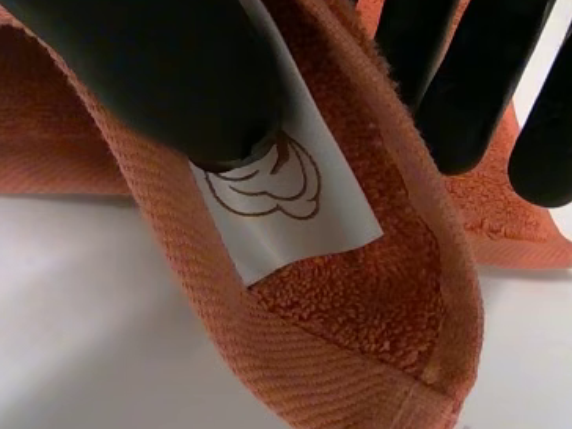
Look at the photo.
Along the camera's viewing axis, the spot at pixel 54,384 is 138 mm out.
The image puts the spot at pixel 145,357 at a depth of 148 mm.
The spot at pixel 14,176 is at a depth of 159 mm.
